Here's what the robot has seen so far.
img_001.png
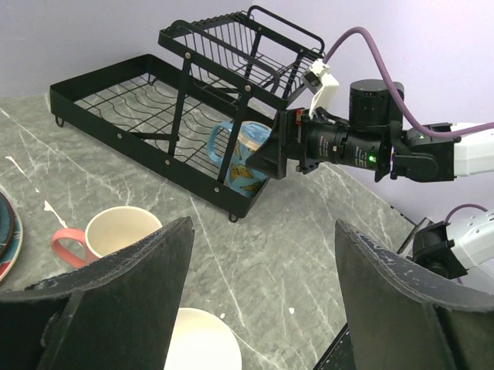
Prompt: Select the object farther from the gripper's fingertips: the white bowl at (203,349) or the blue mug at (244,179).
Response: The blue mug

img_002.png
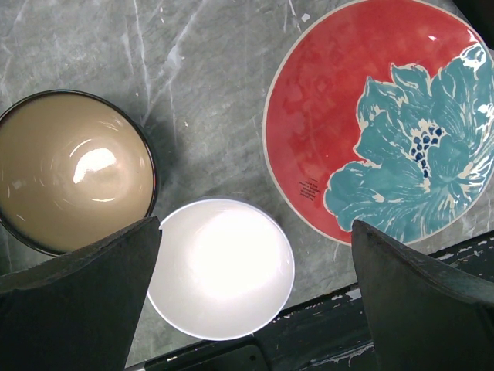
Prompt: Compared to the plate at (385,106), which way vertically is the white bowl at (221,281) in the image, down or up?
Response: Down

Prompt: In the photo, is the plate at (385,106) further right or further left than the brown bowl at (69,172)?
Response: Right

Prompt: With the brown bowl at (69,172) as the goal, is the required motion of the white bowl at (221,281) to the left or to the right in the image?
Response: Left

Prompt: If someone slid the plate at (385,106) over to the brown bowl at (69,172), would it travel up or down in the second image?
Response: Down

